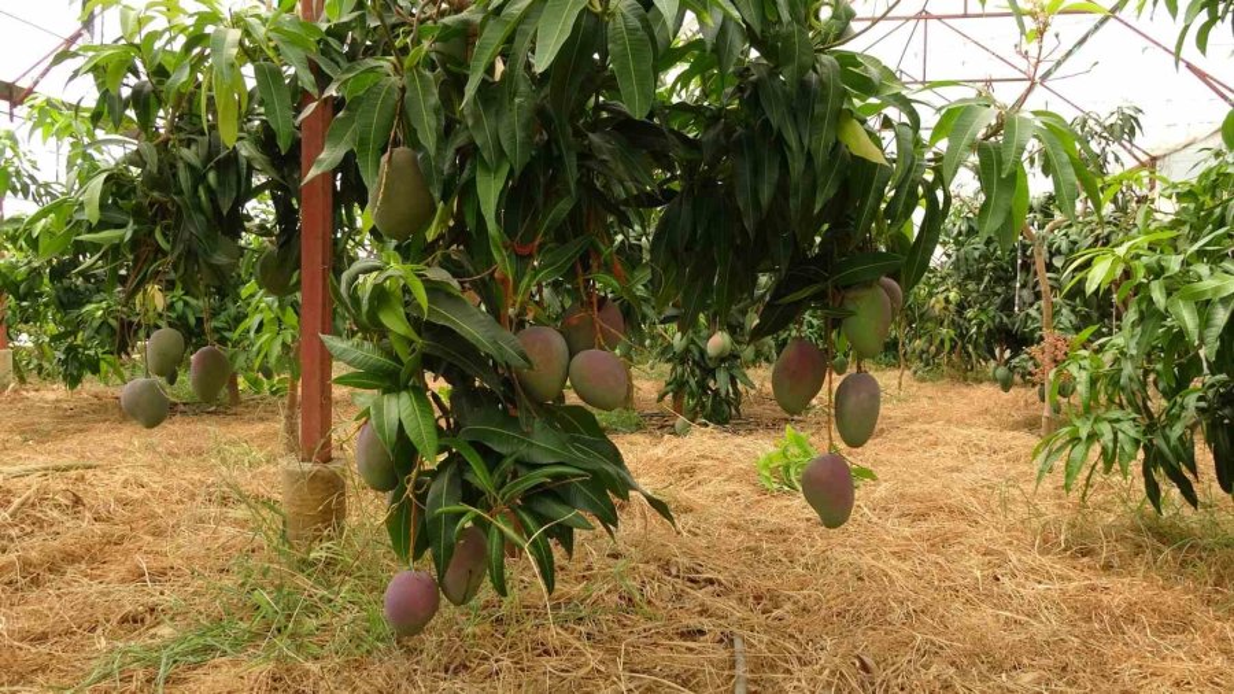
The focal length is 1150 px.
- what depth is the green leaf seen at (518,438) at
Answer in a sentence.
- The green leaf seen at (518,438) is at a depth of 143.5 centimeters.
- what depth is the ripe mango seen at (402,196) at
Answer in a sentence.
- The ripe mango seen at (402,196) is at a depth of 143.2 centimeters.
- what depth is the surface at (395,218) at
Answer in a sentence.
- The surface at (395,218) is at a depth of 144.2 centimeters.
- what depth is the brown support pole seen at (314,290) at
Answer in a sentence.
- The brown support pole seen at (314,290) is at a depth of 189.8 centimeters.
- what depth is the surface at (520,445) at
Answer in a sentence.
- The surface at (520,445) is at a depth of 143.2 centimeters.
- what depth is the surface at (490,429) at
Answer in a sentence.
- The surface at (490,429) is at a depth of 144.2 centimeters.
